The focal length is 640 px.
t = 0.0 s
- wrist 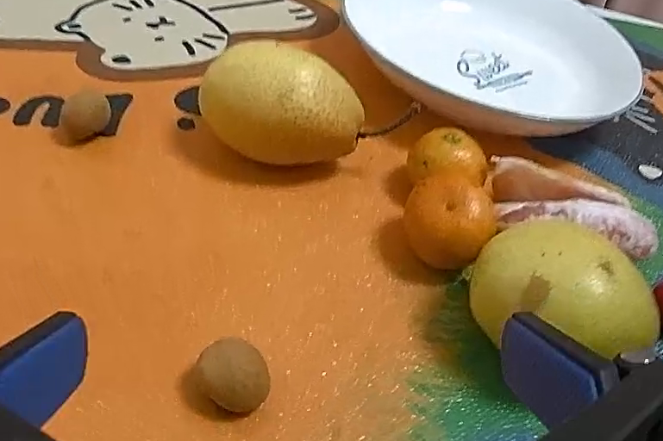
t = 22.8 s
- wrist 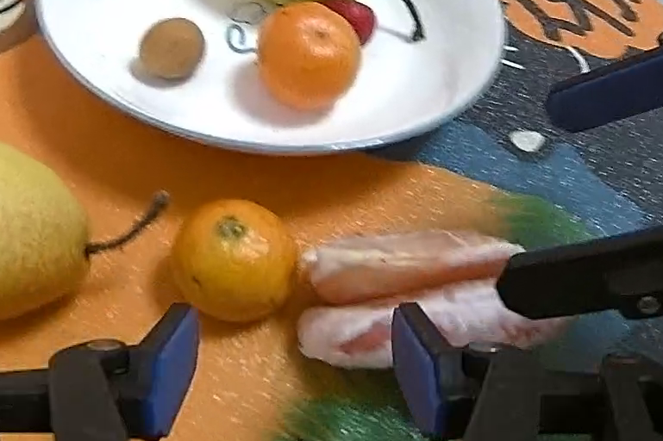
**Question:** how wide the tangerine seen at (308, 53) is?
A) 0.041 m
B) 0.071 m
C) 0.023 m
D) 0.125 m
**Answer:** A

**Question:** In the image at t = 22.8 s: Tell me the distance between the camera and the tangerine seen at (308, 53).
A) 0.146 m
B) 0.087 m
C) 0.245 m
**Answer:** C

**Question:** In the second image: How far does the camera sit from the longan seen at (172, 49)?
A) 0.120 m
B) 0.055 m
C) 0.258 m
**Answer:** C

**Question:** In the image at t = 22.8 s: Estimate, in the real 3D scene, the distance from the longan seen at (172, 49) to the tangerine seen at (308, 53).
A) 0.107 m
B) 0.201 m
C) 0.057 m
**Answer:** C

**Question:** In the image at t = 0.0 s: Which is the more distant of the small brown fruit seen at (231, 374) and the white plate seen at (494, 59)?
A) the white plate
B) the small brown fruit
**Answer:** A

